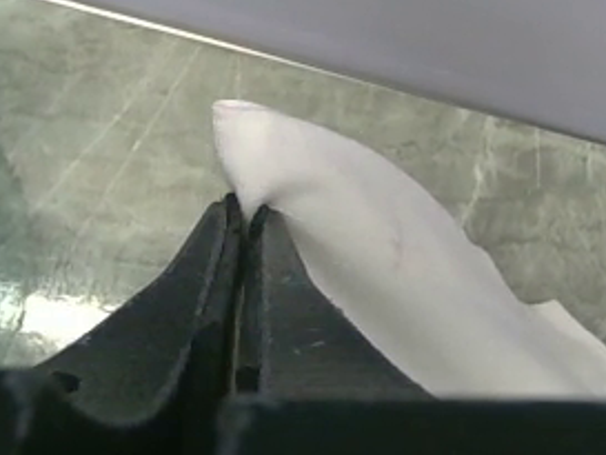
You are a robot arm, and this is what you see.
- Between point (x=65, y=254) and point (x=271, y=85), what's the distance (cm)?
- 8.2 cm
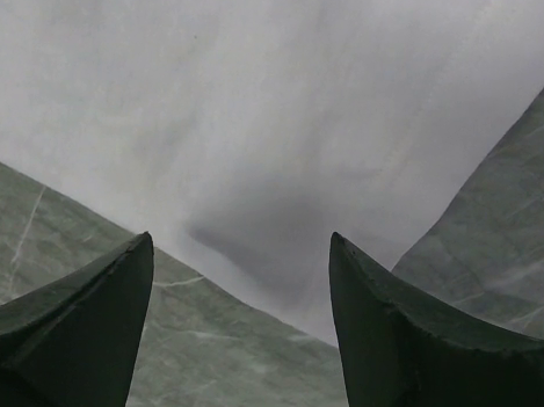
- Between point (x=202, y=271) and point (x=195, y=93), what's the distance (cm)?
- 7.6 cm
